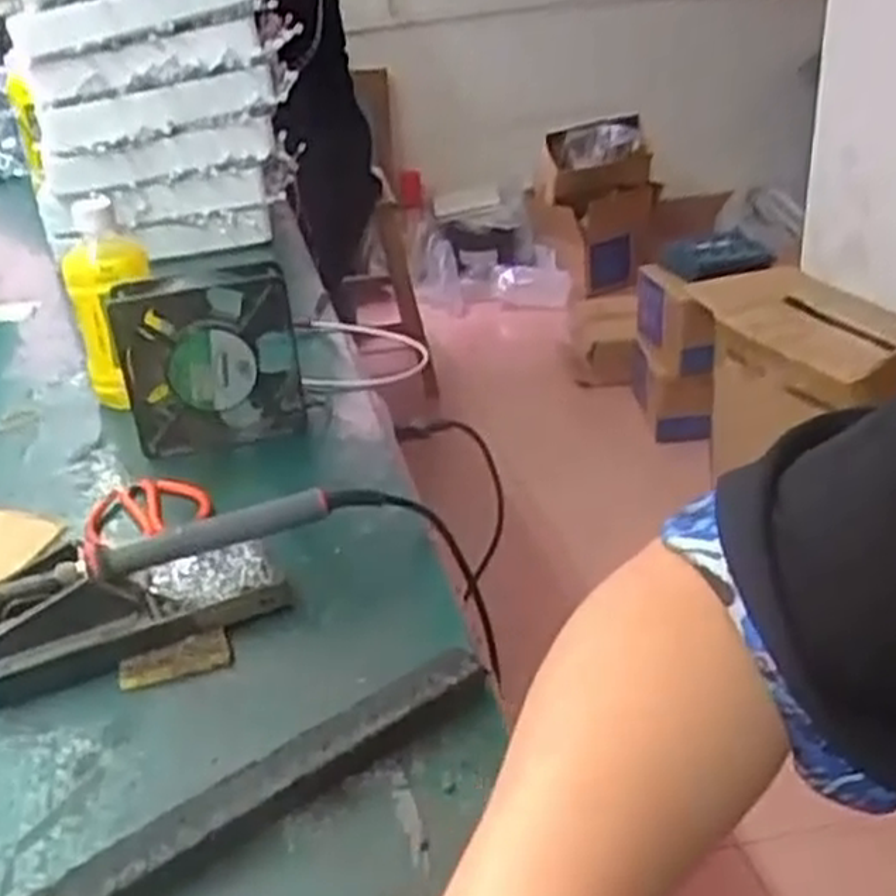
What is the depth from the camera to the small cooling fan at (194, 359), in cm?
73.9
